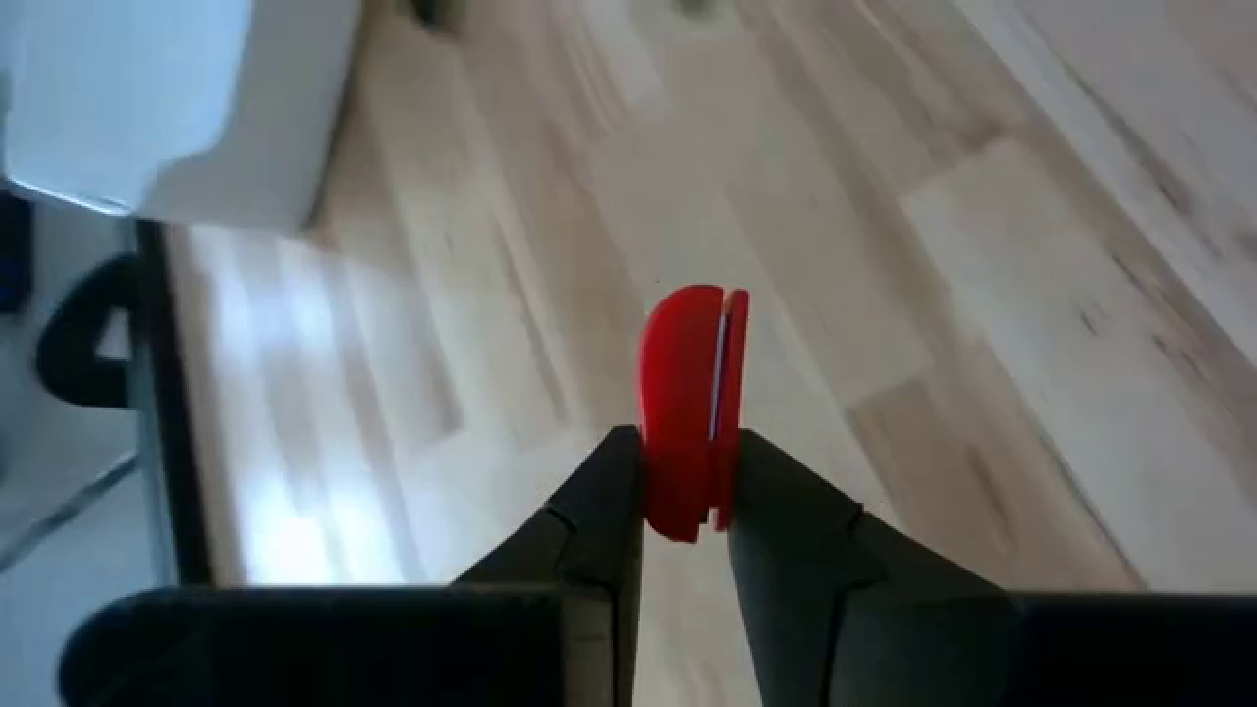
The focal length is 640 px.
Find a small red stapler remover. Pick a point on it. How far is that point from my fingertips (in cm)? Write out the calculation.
Where the fingertips would meet: at (692, 470), depth ~ 11.0 cm
Small red stapler remover: at (686, 411), depth ~ 9.5 cm
Ahead = object depth - fingertip depth = 9.5 - 11.0 = -1.5 cm
Right of the fingertips ~ -0.2 cm
Down from the fingertips ~ -1.1 cm
Straight-line distance = sqrt(ahead**2 + right**2 + down**2) = sqrt((-1.5)**2 + (-0.2)**2 + (-1.1)**2) = 1.9 cm
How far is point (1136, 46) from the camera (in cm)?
16.7
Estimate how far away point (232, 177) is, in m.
0.290
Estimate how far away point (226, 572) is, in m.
0.322
